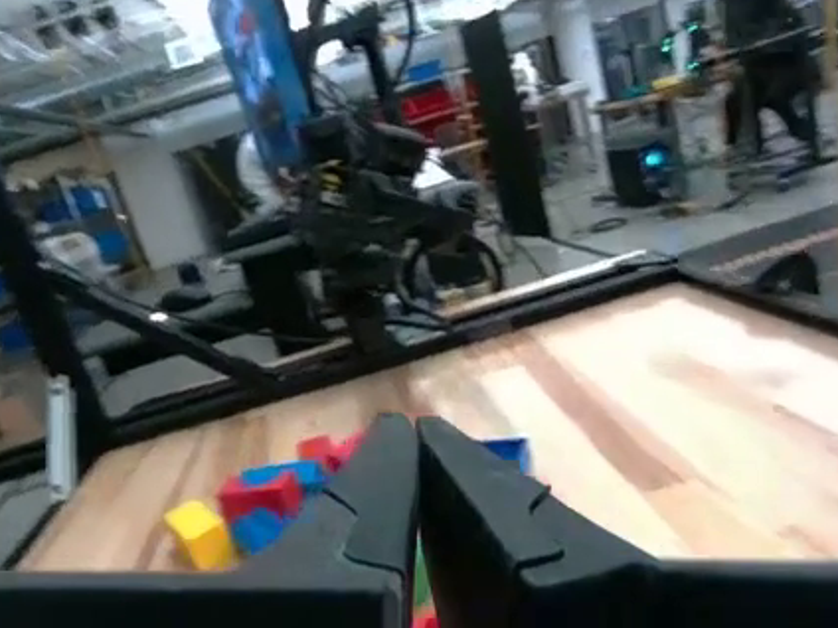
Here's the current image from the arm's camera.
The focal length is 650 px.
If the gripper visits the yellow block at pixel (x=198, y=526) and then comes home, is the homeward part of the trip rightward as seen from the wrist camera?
yes
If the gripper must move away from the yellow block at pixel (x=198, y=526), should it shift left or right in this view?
right
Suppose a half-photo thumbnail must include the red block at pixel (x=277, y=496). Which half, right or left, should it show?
left
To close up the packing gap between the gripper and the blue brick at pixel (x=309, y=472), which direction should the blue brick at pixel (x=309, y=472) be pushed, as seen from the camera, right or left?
right
